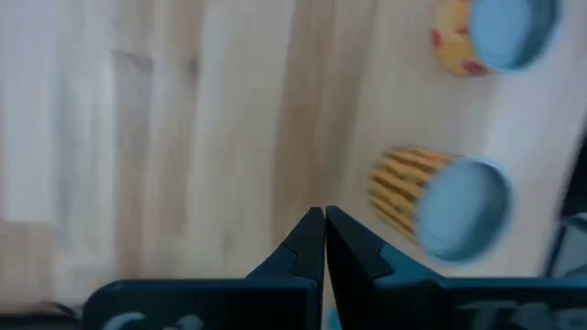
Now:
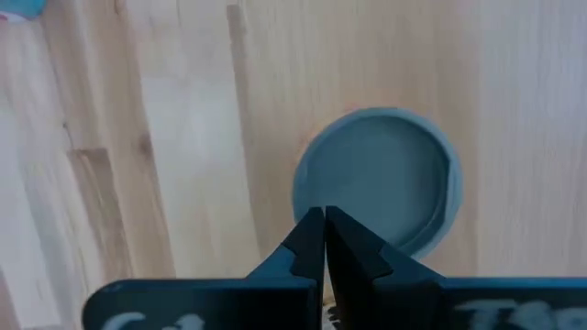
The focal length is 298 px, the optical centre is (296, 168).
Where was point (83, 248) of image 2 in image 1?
[101, 151]
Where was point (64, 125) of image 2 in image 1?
[117, 26]
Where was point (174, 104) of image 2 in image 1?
[231, 38]
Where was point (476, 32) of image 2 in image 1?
hidden
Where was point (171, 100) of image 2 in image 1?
[229, 33]
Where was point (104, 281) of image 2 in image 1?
[113, 188]
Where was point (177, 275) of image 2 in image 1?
[190, 195]
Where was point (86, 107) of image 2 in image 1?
[146, 15]
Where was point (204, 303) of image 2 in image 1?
on the gripper
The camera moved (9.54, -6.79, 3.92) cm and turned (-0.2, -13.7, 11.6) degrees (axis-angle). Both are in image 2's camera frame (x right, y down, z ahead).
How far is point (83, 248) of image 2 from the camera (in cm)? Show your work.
Same point in image 1: (101, 151)
Lens distortion: small
With the camera's turn undone = (101, 151) rotated by (0.2, 13.7, -11.6) degrees = (190, 180)
Disparity in x = 190 - 83 = 107 px
Pixels from centre = 190 - 296 = -106 px
Depth = (focal length · move right - pixels from centre · move ahead) / disparity = (298 · 9.54 - (-106) · 3.92) / 107 = (2842.92 - (-415.52)) / 107 = 3258.44 / 107 = 30.5 cm
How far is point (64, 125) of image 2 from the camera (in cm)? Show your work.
Same point in image 1: (117, 26)
Lens distortion: small
With the camera's turn undone = (117, 26) rotated by (0.2, 13.7, -11.6) degrees = (181, 69)
Disparity in x = 181 - 64 = 117 px
Pixels from centre = 181 - 296 = -115 px
Depth = (focal length · move right - pixels from centre · move ahead) / disparity = (298 · 9.54 - (-115) · 3.92) / 117 = (2842.92 - (-450.8)) / 117 = 3293.72 / 117 = 28.2 cm
